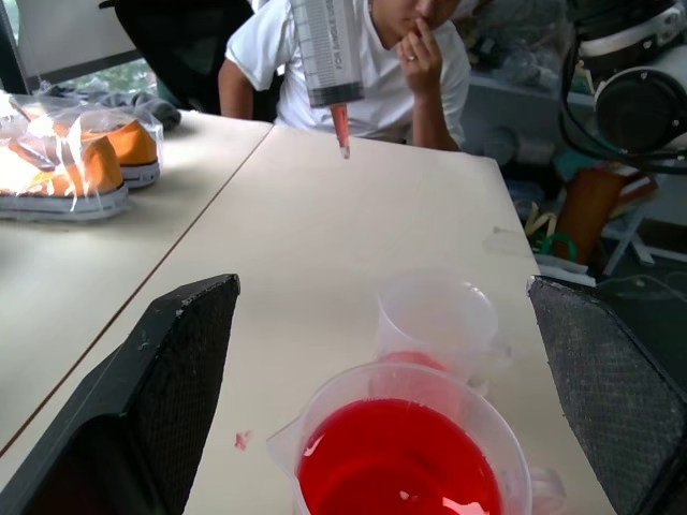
The depth of the spot at column 633, row 361 is 7 centimetres.
The z-distance from the camera to the spot at column 92, row 255 is 38 centimetres.
The photo places the spot at column 291, row 85 at a depth of 100 centimetres.
The spot at column 167, row 321 appears at a camera distance of 7 centimetres.
